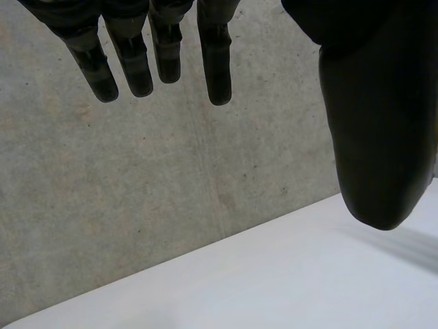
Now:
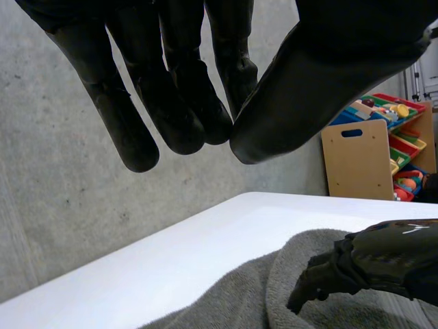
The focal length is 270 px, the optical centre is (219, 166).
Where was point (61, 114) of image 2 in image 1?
[242, 105]
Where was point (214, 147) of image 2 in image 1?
hidden
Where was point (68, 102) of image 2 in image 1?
[247, 94]
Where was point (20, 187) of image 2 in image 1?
[216, 163]
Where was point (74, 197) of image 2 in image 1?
[249, 172]
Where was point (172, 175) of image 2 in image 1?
[323, 155]
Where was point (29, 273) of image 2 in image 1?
[220, 227]
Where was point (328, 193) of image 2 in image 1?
out of view
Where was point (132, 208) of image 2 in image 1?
[290, 183]
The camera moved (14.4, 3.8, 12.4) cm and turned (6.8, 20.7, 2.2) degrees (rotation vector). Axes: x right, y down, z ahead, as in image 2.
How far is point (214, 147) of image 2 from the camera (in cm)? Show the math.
In image 1: hidden, so can't triangulate
Estimated depth ~ 87.5 cm
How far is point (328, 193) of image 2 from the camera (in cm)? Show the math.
In image 1: out of view, so can't triangulate
Estimated depth ~ 135.2 cm
